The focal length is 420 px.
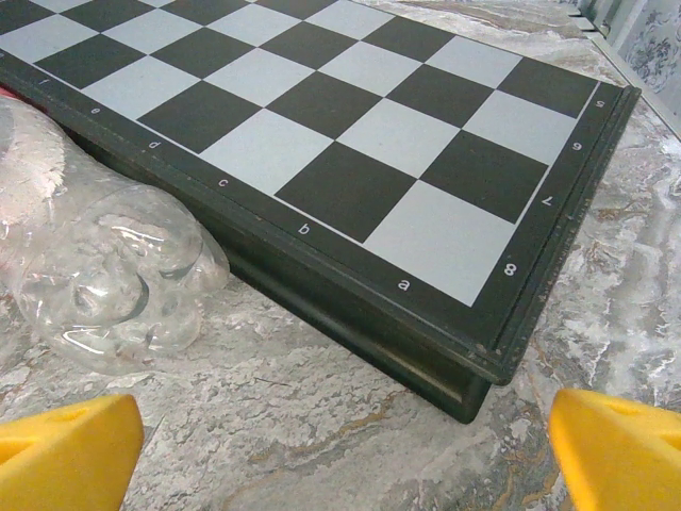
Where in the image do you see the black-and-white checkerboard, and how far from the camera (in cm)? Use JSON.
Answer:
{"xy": [319, 128], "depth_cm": 18.0}

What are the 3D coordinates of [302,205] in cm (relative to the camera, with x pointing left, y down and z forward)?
(1.4, -1.8, 15.2)

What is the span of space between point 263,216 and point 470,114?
10.8cm

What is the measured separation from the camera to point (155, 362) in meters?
0.16

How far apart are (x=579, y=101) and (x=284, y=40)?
154mm

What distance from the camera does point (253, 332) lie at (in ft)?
0.54

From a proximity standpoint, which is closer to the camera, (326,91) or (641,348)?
(641,348)

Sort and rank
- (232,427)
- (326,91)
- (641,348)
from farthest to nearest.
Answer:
1. (326,91)
2. (641,348)
3. (232,427)

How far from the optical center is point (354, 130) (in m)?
0.18

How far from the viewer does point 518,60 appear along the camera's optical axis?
220mm

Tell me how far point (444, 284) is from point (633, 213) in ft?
0.47

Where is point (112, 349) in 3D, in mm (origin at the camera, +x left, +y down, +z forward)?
(87, 36, 157)

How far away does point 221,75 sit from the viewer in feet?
0.67

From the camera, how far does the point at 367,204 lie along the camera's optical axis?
15.3cm

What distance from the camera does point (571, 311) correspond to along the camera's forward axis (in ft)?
0.57

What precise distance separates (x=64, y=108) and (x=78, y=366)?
11.6 cm

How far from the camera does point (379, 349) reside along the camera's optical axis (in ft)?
0.51

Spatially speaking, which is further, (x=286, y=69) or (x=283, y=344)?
(x=286, y=69)
